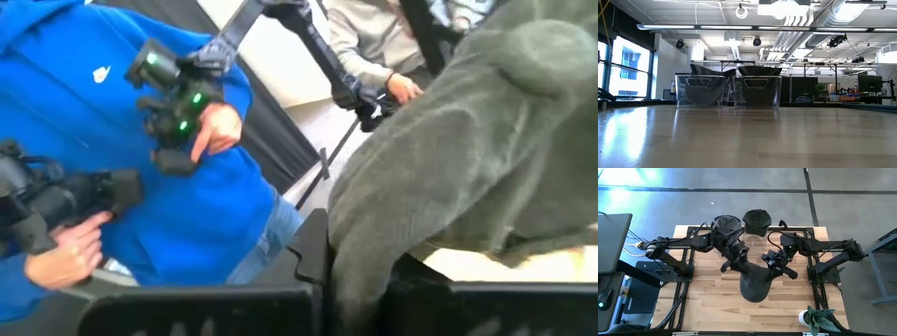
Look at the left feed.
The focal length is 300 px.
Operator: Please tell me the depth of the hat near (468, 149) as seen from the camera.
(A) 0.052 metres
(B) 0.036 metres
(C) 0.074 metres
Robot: (C)
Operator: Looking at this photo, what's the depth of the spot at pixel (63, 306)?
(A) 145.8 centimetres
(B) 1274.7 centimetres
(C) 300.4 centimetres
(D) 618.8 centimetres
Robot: (A)
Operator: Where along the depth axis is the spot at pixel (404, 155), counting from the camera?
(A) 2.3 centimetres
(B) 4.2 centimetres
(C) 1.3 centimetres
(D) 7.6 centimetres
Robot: (D)
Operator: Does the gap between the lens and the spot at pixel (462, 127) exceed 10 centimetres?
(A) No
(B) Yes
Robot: (A)
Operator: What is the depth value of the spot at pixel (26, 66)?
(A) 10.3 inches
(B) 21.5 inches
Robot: (B)
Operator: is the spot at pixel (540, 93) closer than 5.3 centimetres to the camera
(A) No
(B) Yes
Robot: (A)
